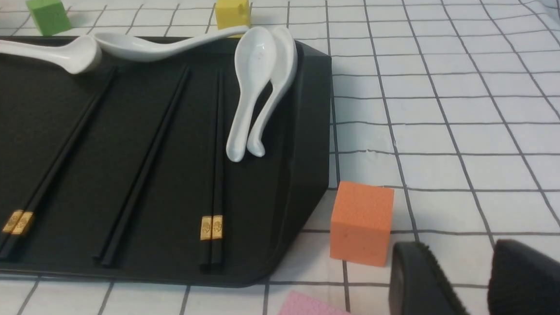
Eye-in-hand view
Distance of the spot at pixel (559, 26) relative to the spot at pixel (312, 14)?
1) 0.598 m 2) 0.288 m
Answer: 2)
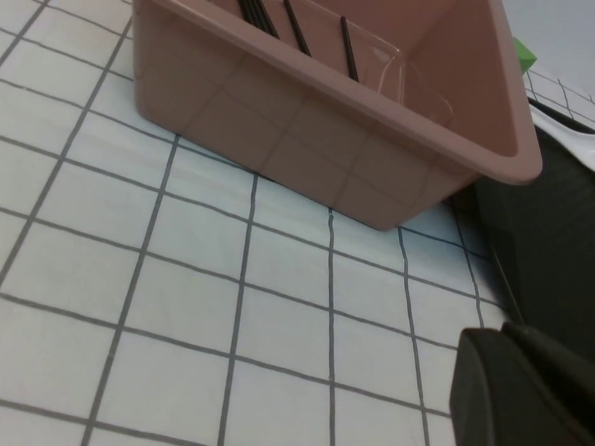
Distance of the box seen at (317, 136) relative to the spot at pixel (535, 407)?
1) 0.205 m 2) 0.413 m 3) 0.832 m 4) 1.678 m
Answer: 1)
